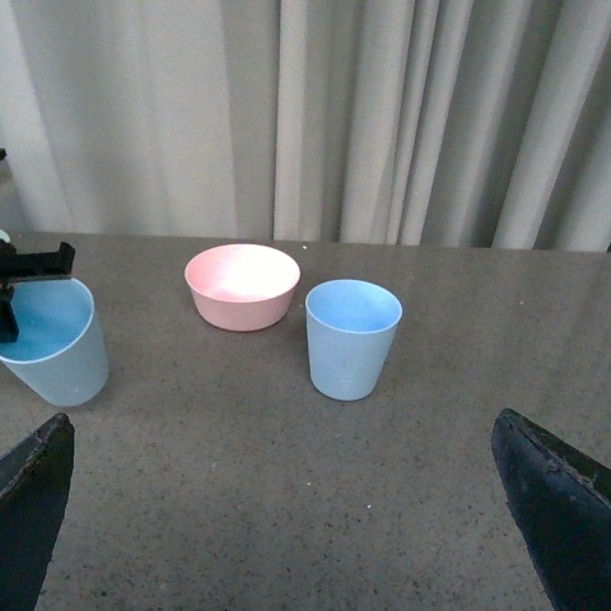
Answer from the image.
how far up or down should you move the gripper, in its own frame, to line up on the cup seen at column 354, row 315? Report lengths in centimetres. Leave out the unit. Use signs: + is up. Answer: -16.2
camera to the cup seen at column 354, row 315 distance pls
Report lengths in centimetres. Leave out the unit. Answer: 45.6
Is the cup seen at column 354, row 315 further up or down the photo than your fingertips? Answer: up
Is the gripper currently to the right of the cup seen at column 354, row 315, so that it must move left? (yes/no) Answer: no
